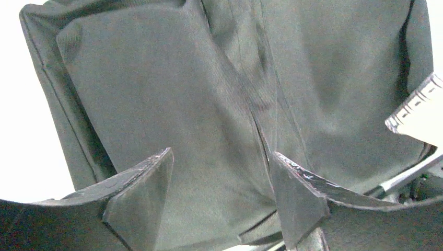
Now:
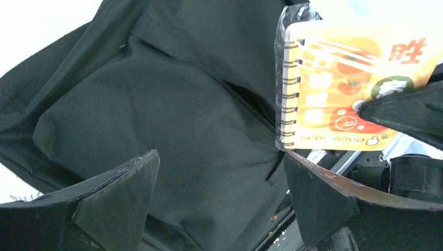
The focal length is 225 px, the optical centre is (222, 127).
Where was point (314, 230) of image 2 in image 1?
on the gripper
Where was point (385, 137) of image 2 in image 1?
out of view
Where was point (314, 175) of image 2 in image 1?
on the gripper
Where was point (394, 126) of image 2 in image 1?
out of view
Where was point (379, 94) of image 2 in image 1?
out of view
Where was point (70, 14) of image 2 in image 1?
out of view
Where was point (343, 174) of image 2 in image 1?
[407, 180]
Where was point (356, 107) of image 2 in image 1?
out of view
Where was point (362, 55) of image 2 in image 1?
out of view
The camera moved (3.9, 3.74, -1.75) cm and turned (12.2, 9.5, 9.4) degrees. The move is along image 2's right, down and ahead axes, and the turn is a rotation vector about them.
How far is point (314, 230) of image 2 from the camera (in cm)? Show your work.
In image 1: it moves with the camera, so can't triangulate
Estimated depth ≈ 9.9 cm
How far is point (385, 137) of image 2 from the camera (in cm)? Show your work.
In image 1: out of view, so can't triangulate
Estimated depth ≈ 16.6 cm
